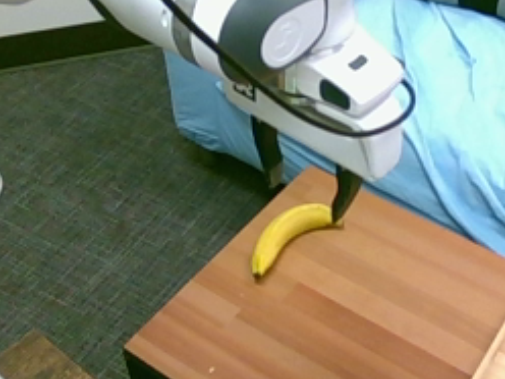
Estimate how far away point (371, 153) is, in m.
0.742
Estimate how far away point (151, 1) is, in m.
0.628
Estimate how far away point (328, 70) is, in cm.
70.9
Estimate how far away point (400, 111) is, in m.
0.741
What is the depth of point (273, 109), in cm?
80.6
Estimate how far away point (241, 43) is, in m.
0.595
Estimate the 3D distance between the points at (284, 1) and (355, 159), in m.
0.210
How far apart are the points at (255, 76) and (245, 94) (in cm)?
21.1
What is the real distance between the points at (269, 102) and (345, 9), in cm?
15.1
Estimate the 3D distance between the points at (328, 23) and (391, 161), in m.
0.167
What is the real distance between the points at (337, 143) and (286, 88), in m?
0.077
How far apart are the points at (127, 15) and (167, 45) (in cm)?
4.0
